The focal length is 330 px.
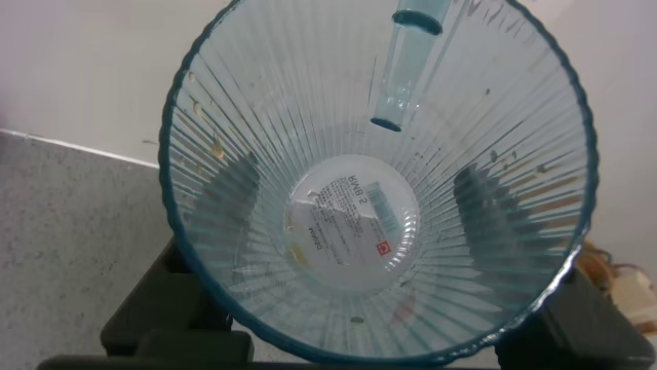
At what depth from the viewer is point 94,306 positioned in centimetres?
30.7

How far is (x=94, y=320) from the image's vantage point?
30.0 centimetres

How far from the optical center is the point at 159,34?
0.32 m

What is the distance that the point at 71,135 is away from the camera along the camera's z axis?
1.233 feet

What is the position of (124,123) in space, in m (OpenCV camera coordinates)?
(-0.233, -0.075, 0.383)

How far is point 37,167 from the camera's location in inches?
13.72

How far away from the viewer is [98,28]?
0.30 meters

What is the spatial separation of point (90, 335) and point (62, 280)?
0.192 ft

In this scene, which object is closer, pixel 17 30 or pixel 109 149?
pixel 17 30

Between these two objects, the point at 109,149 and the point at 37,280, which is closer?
the point at 37,280

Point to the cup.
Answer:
[380, 195]

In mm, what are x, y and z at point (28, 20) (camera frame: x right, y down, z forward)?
(-261, -148, 289)

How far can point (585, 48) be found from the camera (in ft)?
1.14

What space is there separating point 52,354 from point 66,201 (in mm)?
150

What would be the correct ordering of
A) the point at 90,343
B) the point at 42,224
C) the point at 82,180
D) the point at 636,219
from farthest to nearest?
the point at 636,219, the point at 82,180, the point at 42,224, the point at 90,343

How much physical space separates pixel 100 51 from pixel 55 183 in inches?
5.77

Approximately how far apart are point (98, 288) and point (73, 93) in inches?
7.91

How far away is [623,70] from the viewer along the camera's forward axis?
370 millimetres
